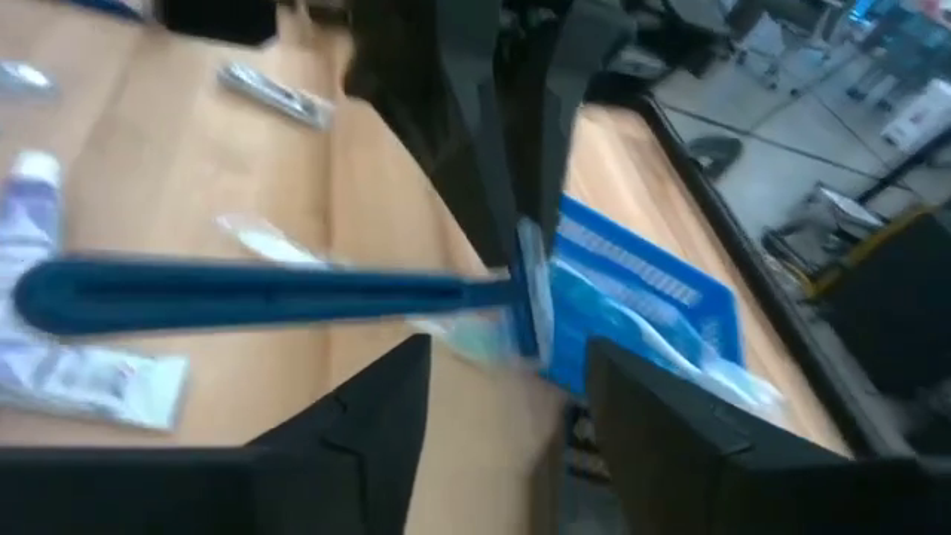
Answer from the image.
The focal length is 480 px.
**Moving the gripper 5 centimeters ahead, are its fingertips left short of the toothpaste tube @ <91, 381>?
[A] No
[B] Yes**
[B] Yes

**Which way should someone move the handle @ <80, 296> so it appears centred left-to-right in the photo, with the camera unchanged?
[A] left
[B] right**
[B] right

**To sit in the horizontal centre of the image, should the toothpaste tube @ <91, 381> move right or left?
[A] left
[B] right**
[B] right

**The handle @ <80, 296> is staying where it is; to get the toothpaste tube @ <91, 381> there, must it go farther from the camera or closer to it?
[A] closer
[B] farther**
[A] closer

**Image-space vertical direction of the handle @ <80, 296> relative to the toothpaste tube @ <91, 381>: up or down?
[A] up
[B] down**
[A] up

